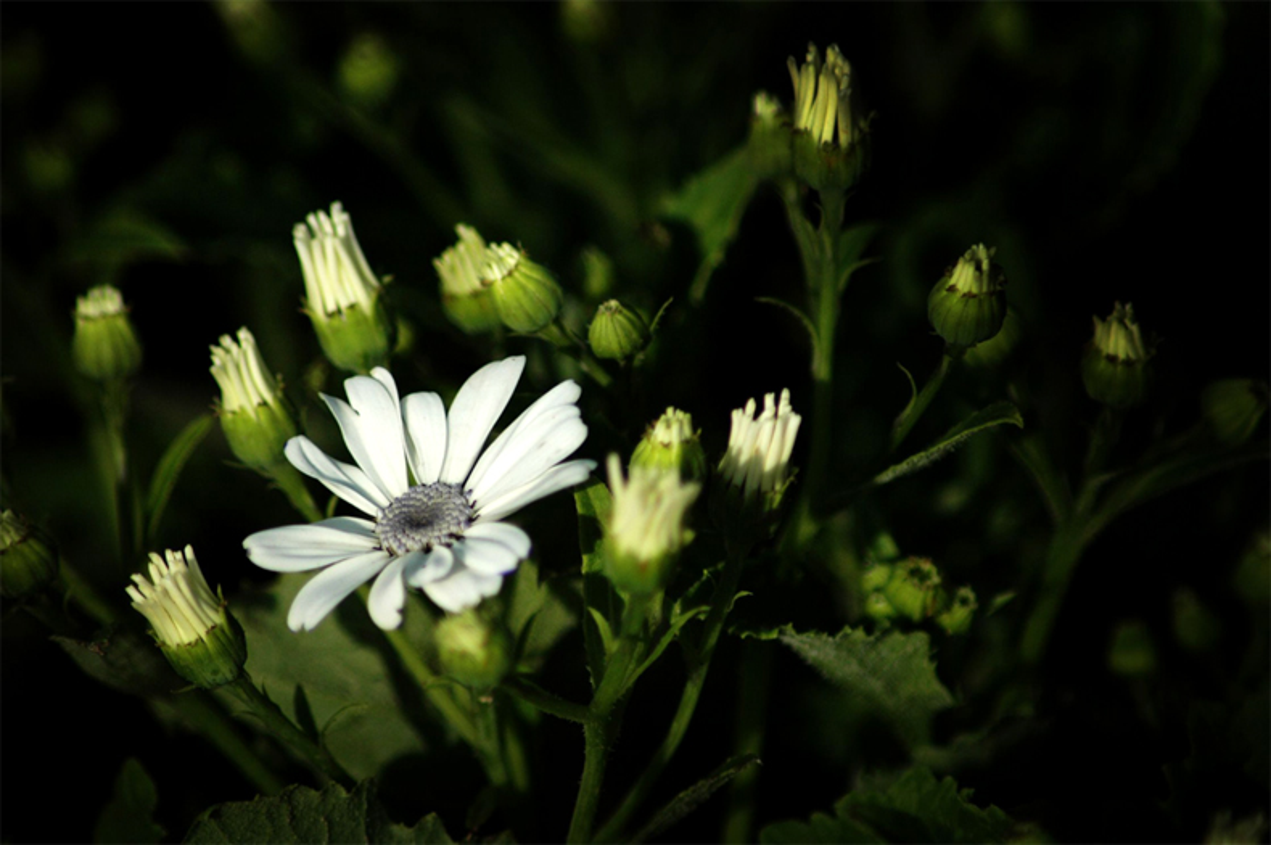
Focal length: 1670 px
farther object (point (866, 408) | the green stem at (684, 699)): Point (866, 408)
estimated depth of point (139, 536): 9.5in
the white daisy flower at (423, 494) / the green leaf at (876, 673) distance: 2.5in
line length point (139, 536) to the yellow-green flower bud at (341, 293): 1.9in
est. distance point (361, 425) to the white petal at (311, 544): 0.8in
